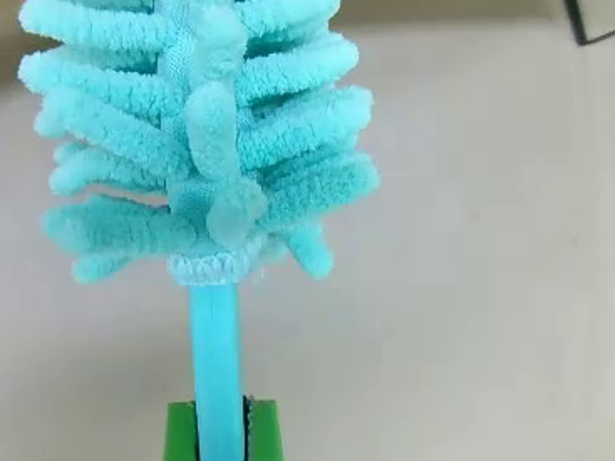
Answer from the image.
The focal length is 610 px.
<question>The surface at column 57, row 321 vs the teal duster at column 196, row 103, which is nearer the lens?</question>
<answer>The teal duster at column 196, row 103 is in front.</answer>
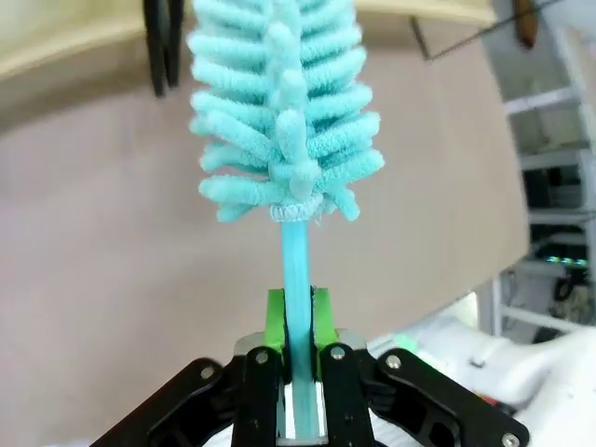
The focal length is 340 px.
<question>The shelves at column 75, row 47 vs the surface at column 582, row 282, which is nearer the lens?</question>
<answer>The shelves at column 75, row 47 is in front.</answer>
